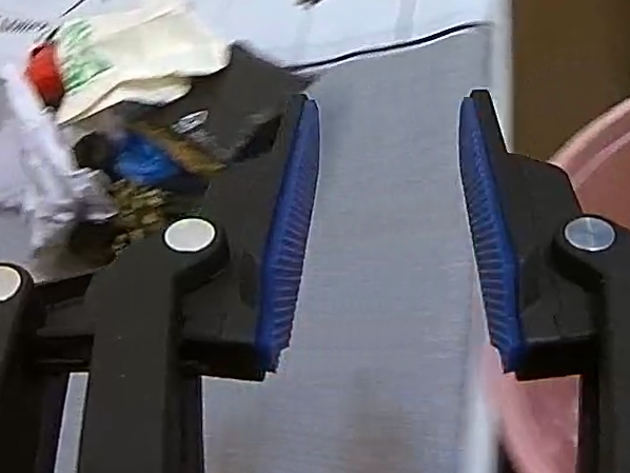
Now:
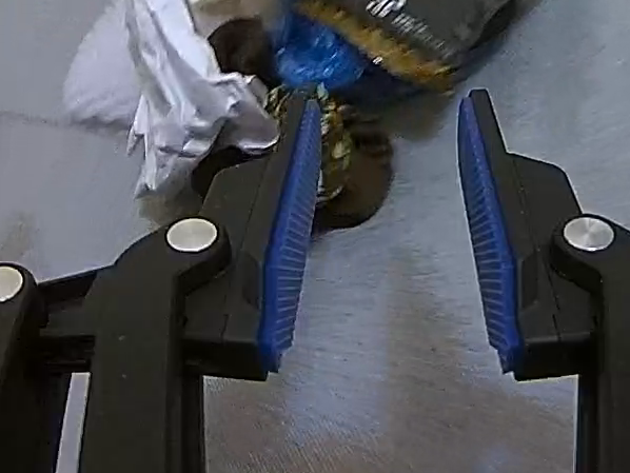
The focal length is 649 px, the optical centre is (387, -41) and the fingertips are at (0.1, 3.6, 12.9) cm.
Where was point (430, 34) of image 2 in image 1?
[217, 143]
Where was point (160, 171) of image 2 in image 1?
[43, 233]
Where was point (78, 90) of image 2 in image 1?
out of view
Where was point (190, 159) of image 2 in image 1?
[61, 225]
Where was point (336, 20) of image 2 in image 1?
[156, 134]
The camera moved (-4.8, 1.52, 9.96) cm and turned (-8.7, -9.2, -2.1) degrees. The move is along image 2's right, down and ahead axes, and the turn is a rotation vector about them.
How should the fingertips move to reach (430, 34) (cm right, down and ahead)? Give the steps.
Match in image 1: (217, 143)
Lens distortion: too large to triangulate
Depth by eye ~ 20.1 cm
Right of the camera = (x - centre x) * depth / focal length = (430 - 387) * 20.1 / 649 = 1.3 cm
Down from the camera = (y - centre y) * depth / focal length = (34 - (-41)) * 20.1 / 649 = 2.3 cm
From the fingertips = (right, down, depth) - fingertips = (1.3, 2.3, 20.1) - (0.1, 3.6, 12.9) = (1.2, -1.3, 7.2) cm
Would the fingertips close on that exact spot? no
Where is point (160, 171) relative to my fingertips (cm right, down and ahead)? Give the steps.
Match in image 1: (43, 233)
Lens distortion: too large to triangulate
Depth by eye ~ 17.7 cm
Right of the camera ~ -6.7 cm
Down from the camera ~ 6.3 cm
From the fingertips = (right, down, depth) - fingertips = (-6.7, 6.3, 17.7) - (0.1, 3.6, 12.9) = (-6.8, 2.7, 4.8) cm
Would the fingertips close on that exact spot? no
